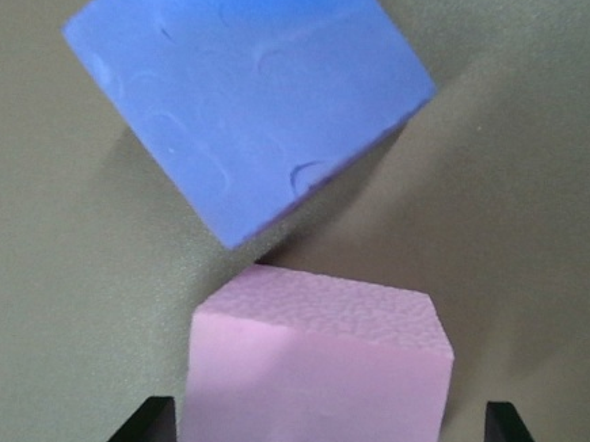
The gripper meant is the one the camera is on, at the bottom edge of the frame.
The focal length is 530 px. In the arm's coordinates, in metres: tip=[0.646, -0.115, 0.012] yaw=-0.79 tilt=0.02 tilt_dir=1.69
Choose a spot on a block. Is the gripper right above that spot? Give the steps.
Block: pixel (248, 57)
Where the gripper would land: (330, 428)
Error right in the image ≈ -0.011 m
Error up in the image ≈ 0.102 m
Image right, in the arm's axes = (cos(yaw), sin(yaw)) = (cos(-0.79), sin(-0.79)) = (0.704, -0.710)
Image up, in the arm's axes = (-sin(yaw), cos(yaw)) = (0.710, 0.704)
Move = error right × image right + error up × image up = -0.011 × (0.704, -0.710) + 0.102 × (0.710, 0.704) = (0.065, 0.080) m
Goal = tip + move = (0.646, -0.115) + (0.065, 0.080) = (0.711, -0.035) m
Length of the move = √(0.065² + 0.080²) = 0.103 m
Lined up (within 0.02 m)? 0.103 ≥ 0.02, so no
